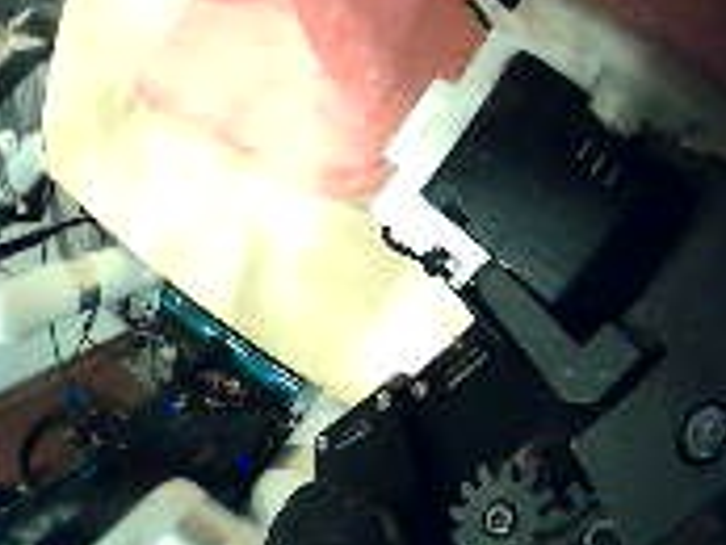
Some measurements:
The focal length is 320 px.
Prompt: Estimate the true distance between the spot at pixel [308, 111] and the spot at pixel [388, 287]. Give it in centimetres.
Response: 20.7 cm

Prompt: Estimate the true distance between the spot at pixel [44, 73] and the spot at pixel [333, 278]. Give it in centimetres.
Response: 149.7 cm

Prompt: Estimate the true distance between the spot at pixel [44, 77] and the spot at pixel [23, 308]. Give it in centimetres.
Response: 122.9 cm

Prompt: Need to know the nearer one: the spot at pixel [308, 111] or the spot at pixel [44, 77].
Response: the spot at pixel [308, 111]

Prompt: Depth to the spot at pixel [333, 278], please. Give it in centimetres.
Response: 37.1 cm

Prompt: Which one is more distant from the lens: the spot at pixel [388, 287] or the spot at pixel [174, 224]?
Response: the spot at pixel [174, 224]

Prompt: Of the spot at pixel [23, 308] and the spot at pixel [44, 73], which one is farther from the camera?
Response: the spot at pixel [44, 73]

